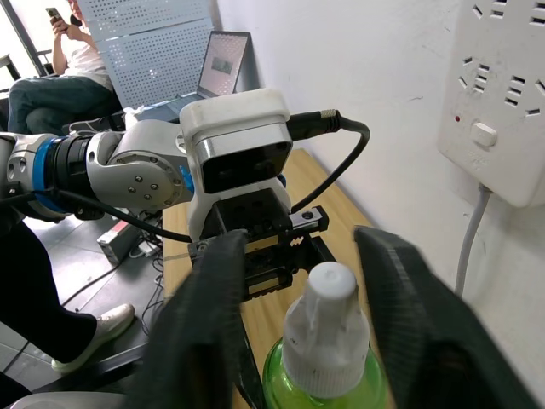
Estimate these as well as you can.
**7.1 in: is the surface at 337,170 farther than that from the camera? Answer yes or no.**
Yes

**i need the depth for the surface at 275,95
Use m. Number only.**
0.150

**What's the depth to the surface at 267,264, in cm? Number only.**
19.0

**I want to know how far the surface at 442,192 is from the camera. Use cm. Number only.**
31.0

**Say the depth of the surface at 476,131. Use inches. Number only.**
8.4

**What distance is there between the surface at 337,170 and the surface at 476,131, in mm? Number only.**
93

